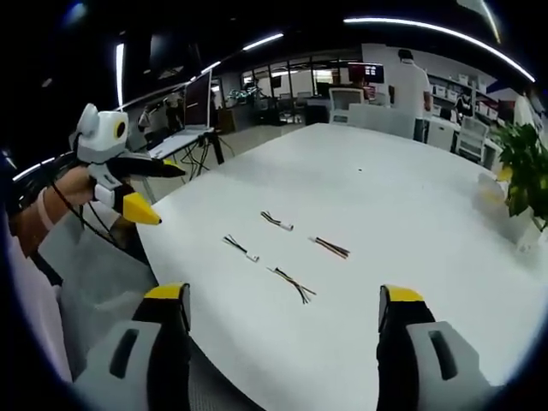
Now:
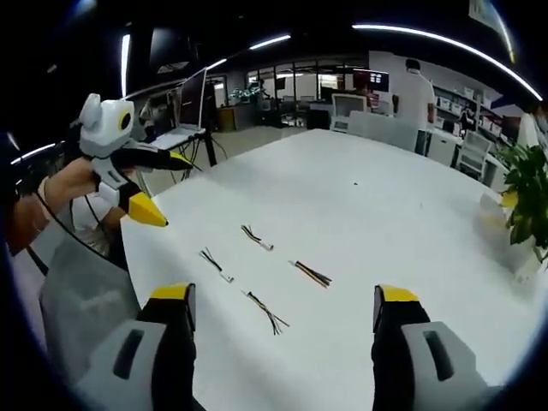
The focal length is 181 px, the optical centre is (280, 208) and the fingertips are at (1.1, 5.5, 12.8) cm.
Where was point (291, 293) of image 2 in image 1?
[314, 265]
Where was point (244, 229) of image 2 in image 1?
[263, 215]
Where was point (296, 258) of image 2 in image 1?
[315, 235]
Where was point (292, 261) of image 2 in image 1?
[312, 238]
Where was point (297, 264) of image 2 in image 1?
[317, 240]
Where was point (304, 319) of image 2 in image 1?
[329, 287]
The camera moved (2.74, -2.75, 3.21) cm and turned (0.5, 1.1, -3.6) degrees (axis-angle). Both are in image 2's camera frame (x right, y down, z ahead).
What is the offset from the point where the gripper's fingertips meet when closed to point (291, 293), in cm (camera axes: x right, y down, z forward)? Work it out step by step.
Same point in image 1: (314, 265)
Lens distortion: too large to triangulate
Estimated depth ≈ 24.6 cm
Right of the camera ≈ 1.7 cm
Down from the camera ≈ 12.6 cm
From the fingertips = (right, down, depth) − fingertips = (1.7, 12.6, 24.6) − (1.1, 5.5, 12.8) = (0.6, 7.1, 11.8) cm
If I closed now, would that point be between the fingertips? no
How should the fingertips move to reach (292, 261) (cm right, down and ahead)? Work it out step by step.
Same point in image 1: (312, 238)
Lens distortion: small
Corrected for the turn = (312, 238) rotated by (-0.5, -1.1, 3.6) degrees = (306, 241)
Parallax in y = 241 − 261 = -20 px
Pixels from centre = 241 − 208 = 33 px
Depth = (focal length × move down − pixels from centre × move ahead) ÷ parallax = (181 × (-2.75) − 33 × 3.21) ÷ (-20) = (-497.75 − 105.93) ÷ (-20) = -603.68 ÷ (-20) = 30.2 cm
Right of the camera ≈ 2.1 cm
Down from the camera ≈ 9.2 cm
From the fingertips = (right, down, depth) − fingertips = (2.1, 9.2, 30.2) − (1.1, 5.5, 12.8) = (1.0, 3.7, 17.4) cm
If I closed now, would that point be between the fingertips? no
